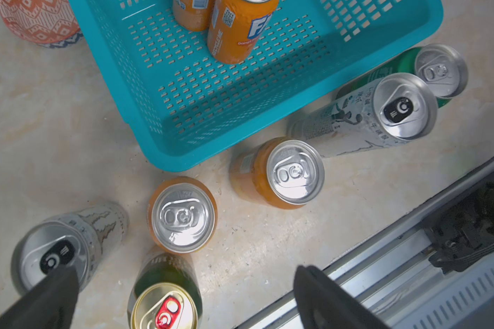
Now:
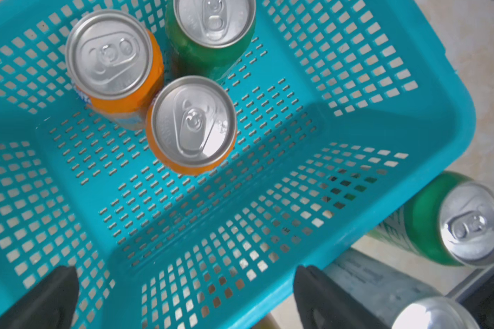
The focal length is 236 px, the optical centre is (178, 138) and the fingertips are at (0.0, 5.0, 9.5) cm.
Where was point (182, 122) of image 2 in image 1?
out of view
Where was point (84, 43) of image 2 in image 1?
out of view
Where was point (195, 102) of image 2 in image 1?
out of view
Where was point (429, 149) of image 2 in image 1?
[409, 32]
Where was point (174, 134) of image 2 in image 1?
out of view
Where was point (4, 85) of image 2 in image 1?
out of view
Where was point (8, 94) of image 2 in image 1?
out of view
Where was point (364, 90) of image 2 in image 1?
[367, 11]
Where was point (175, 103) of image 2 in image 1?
out of view
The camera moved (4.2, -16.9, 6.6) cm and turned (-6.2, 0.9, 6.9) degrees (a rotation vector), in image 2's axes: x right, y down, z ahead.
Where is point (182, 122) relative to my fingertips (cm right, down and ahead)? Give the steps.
Same point in image 1: out of view, so can't triangulate
Depth ≈ 14.8 cm
Right of the camera = (x − centre x) × depth ÷ focal length = (182 − 178) × 14.8 ÷ 236 = 0.3 cm
Down from the camera = (y − centre y) × depth ÷ focal length = (122 − 138) × 14.8 ÷ 236 = -1.0 cm
Offset = (right, down, depth) − fingertips = (0.3, -1.0, 14.8) − (0.0, 5.0, 9.5) = (0.3, -6.0, 5.3) cm
If I closed now, would that point be between the fingertips? no
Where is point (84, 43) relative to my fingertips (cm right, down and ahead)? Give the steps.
Same point in image 1: out of view, so can't triangulate
Depth ≈ 14.7 cm
Right of the camera ≈ -5.9 cm
Down from the camera ≈ -5.5 cm
Offset = (right, down, depth) − fingertips = (-5.9, -5.5, 14.7) − (0.0, 5.0, 9.5) = (-5.9, -10.5, 5.2) cm
If I closed now, would that point be between the fingertips? no
